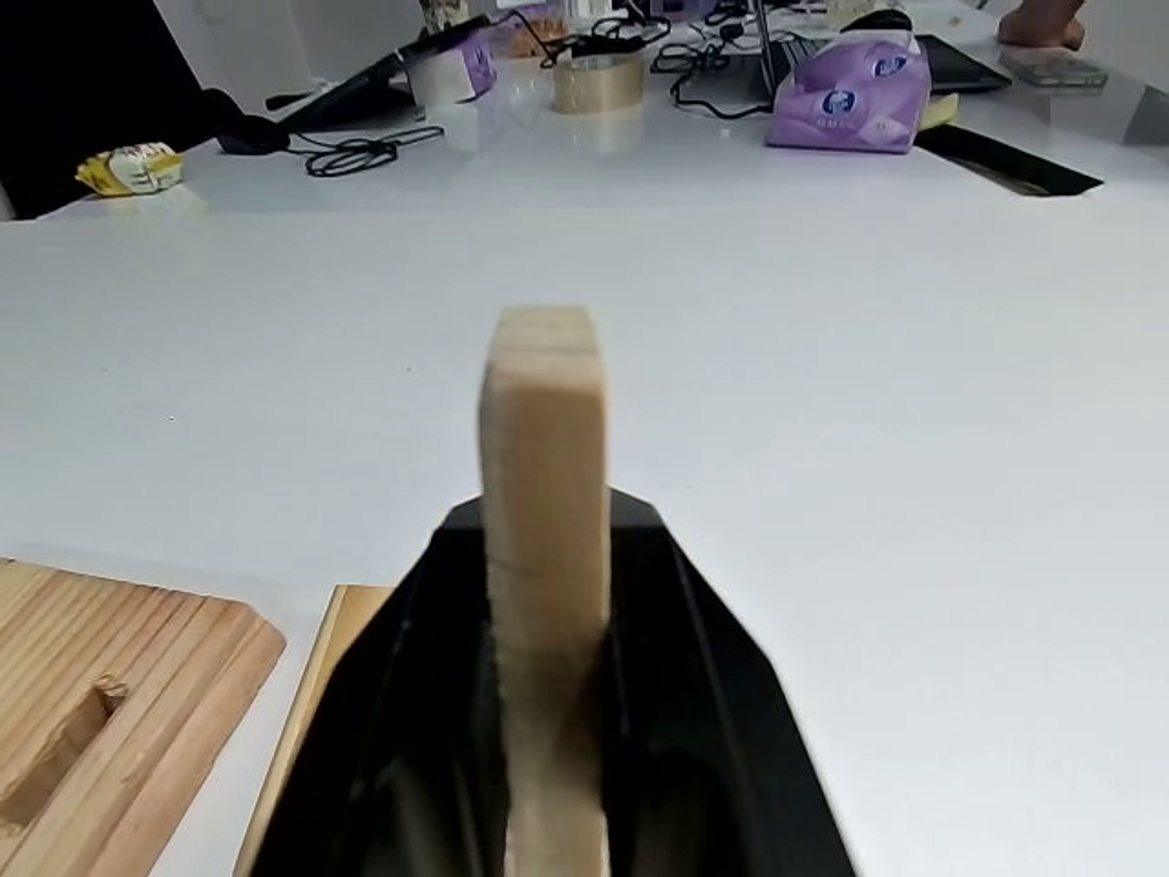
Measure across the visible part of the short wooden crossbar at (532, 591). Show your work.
Actual size ≈ 1.4 cm
Edges: (489, 592), (609, 590)
Apparent size = √((609 − 489)² + (592 − 590)²) = 120 px
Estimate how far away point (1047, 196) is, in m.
0.38
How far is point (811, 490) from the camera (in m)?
0.21
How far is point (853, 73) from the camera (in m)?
0.46
